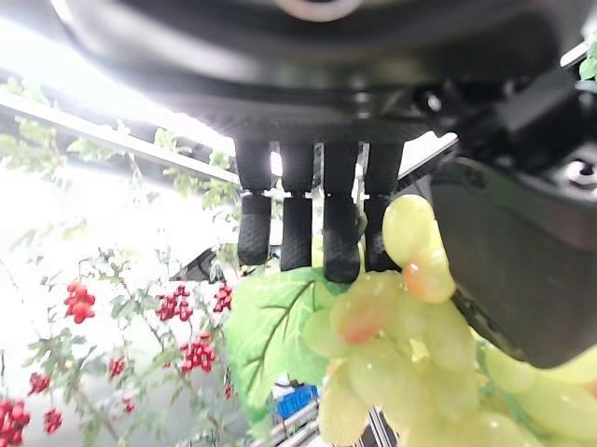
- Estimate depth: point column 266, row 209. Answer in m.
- Approx. 0.137 m.
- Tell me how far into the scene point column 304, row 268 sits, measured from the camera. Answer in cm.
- Approx. 11.9 cm.
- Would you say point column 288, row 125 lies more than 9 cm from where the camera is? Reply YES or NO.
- NO.
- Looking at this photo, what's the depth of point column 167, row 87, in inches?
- Approx. 2.2 in.
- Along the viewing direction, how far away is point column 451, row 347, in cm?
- Approx. 8.3 cm.
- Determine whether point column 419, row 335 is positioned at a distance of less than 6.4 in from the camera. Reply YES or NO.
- YES.
